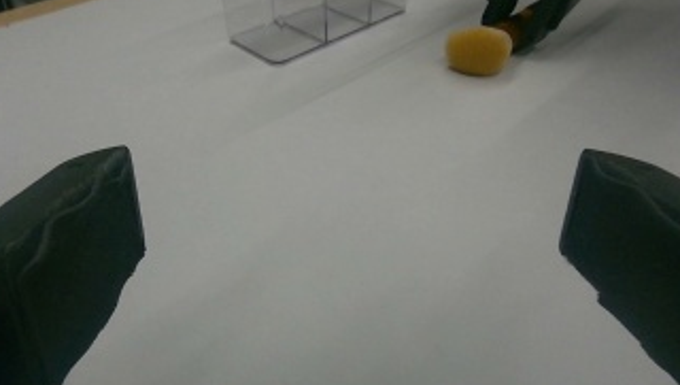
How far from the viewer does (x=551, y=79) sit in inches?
10.97

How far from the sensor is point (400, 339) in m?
0.154

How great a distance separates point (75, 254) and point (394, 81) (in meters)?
0.235

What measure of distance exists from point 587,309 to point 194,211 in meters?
0.156

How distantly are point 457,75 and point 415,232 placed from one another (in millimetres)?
137

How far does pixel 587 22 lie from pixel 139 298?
1.142 feet

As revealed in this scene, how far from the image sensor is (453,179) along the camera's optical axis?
0.212 meters

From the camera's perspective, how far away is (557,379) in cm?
14.4

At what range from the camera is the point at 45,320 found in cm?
6.3

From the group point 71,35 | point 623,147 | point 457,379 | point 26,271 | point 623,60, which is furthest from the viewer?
point 71,35

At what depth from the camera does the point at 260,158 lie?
225 millimetres

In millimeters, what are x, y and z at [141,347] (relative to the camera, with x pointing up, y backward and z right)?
(-52, -151, -66)

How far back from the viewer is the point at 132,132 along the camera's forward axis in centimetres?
24.2

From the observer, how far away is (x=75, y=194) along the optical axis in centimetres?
7.1

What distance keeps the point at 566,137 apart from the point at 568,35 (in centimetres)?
12.8

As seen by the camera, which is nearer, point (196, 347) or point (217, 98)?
point (196, 347)

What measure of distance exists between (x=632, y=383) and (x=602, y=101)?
0.559 ft

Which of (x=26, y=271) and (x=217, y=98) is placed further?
(x=217, y=98)

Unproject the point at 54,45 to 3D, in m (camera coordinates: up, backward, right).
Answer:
(0.108, -0.327, -0.210)

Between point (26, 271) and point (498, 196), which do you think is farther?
point (498, 196)

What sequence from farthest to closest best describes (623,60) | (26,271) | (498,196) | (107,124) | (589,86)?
(623,60), (589,86), (107,124), (498,196), (26,271)

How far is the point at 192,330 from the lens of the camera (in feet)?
0.511

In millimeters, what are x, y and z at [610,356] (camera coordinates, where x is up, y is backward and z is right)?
(-52, -149, 85)
